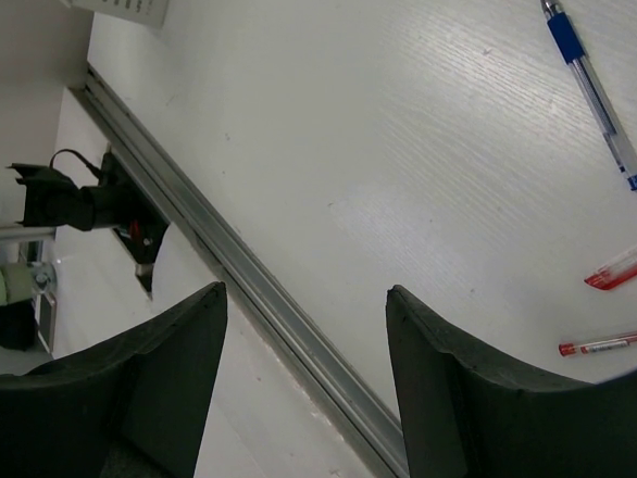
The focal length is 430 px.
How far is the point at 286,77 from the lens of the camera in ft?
1.335

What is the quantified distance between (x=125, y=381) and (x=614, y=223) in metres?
0.272

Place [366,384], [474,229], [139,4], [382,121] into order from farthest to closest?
[139,4]
[366,384]
[382,121]
[474,229]

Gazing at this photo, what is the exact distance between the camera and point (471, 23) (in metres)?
0.288

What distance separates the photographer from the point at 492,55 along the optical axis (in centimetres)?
28.1

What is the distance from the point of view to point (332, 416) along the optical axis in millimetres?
413

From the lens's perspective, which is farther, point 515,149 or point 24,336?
point 24,336

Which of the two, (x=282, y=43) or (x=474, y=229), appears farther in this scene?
(x=282, y=43)

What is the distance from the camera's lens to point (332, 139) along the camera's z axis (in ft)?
1.241

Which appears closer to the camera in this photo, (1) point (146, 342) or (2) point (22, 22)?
(1) point (146, 342)

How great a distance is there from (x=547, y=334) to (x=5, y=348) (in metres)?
3.062

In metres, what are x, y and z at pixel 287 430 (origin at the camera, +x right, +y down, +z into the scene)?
(-0.033, 0.206, 0.456)

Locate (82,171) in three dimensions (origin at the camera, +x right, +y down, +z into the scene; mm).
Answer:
(-413, -119, 742)

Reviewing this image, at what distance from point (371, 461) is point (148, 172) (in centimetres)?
46.6

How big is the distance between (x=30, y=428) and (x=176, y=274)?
540 mm

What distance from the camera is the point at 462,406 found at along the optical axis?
0.068 m

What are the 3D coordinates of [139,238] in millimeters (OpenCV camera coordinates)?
(-256, -1, 611)

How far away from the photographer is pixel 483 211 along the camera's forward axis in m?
0.297

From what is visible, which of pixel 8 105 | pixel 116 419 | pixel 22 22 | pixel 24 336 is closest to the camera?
pixel 116 419

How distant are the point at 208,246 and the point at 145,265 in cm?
15.9

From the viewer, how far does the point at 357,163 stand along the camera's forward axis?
0.364 metres

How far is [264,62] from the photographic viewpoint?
42.4 centimetres

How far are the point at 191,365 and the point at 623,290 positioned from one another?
0.827ft
